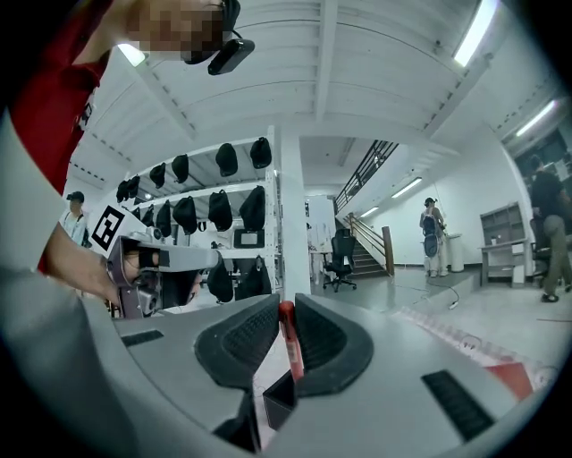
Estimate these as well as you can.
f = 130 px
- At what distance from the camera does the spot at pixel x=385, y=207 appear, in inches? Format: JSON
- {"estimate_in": 174.6}
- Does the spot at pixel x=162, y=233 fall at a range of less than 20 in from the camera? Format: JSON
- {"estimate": false}
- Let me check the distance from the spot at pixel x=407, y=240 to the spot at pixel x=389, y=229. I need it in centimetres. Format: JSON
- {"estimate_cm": 114.3}
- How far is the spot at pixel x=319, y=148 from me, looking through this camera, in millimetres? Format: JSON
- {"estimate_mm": 3998}
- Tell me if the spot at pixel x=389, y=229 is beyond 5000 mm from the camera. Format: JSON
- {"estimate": false}
